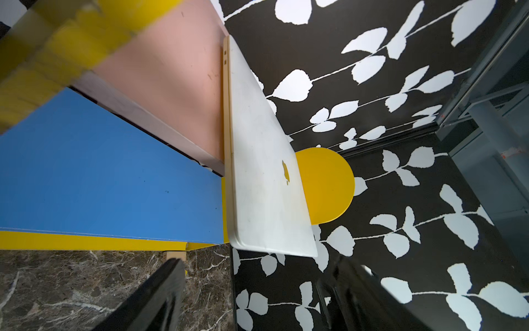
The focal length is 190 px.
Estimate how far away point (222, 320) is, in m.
0.660
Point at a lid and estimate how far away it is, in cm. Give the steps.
Location: (263, 186)
Edge pixels: (229, 35), (274, 253)
Size in pixels = sqrt((274 - 229)**2 + (253 - 35)**2) = 223 px
Physical size ~ 20.9 cm
Depth = focal length * physical size / size in pixels = 190 * 20.9 / 223 = 17.8 cm
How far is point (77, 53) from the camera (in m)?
0.063
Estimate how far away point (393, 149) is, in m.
0.791
